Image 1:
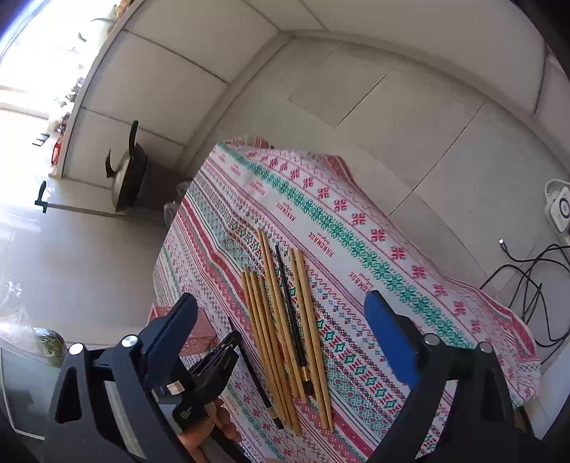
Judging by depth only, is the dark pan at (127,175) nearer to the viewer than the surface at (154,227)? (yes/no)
Yes.
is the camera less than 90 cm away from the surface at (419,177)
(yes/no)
Yes.
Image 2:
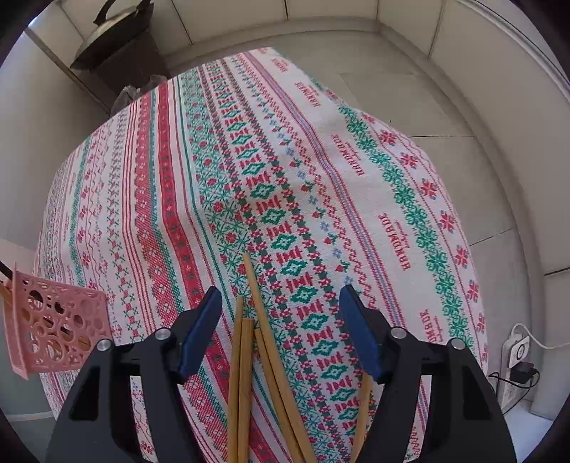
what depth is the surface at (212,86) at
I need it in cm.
19.2 cm.
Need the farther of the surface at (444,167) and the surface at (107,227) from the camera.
The surface at (444,167).
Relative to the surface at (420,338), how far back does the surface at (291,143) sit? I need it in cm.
4.0 cm.
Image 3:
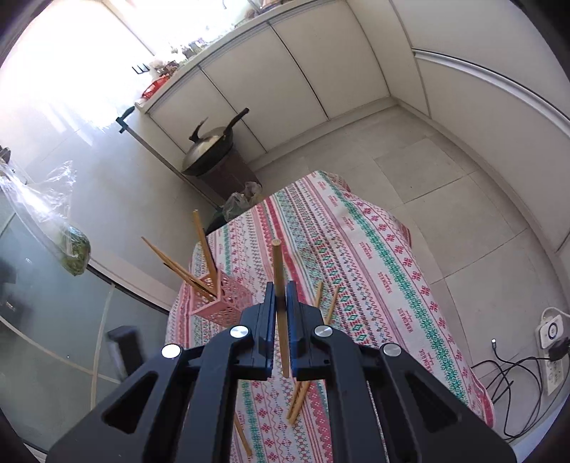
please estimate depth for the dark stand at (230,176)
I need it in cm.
102.4 cm.
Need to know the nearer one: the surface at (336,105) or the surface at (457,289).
The surface at (457,289).
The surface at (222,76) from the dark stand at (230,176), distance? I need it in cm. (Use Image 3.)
53.8 cm.
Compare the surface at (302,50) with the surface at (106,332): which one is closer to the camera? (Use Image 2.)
The surface at (106,332).
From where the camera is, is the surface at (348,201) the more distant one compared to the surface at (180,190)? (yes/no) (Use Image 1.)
No.
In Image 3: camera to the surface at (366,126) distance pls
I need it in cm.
104.3 cm.
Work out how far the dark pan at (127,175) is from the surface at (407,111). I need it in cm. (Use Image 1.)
100.2 cm.
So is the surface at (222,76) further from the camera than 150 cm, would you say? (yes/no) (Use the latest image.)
No.
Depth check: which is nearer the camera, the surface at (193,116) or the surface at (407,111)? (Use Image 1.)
The surface at (407,111).
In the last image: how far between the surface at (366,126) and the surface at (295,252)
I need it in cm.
98.8 cm.
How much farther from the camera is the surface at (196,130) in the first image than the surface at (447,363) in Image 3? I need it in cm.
83.8 cm.
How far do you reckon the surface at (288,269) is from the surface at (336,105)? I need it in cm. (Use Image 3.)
102.2 cm.
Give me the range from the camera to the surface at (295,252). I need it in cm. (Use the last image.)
43.4 cm.
